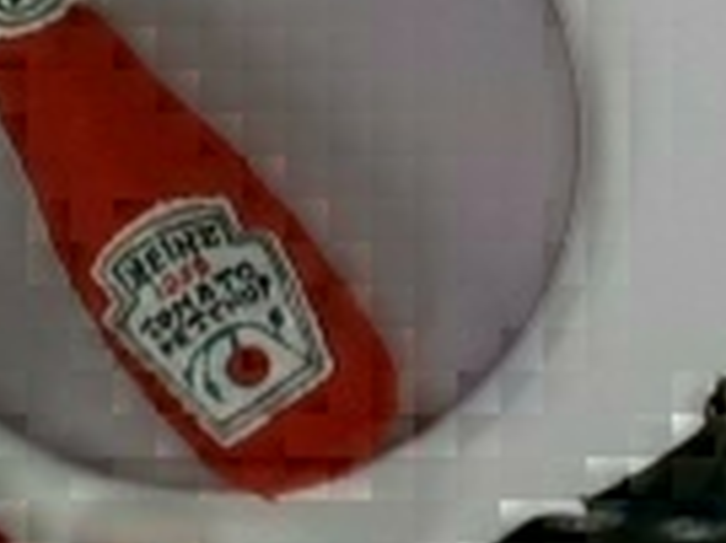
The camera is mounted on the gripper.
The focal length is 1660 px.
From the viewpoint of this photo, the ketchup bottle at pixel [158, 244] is 54 centimeters away.
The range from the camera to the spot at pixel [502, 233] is 58 centimeters.
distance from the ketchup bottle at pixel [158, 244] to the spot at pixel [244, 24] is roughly 9 centimeters
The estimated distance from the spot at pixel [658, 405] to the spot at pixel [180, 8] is 21 centimeters.
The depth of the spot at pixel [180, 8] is 59 centimeters.
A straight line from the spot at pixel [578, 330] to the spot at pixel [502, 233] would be 4 centimeters long.
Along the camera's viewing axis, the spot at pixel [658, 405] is 57 centimeters out.
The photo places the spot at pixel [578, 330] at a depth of 58 centimeters.
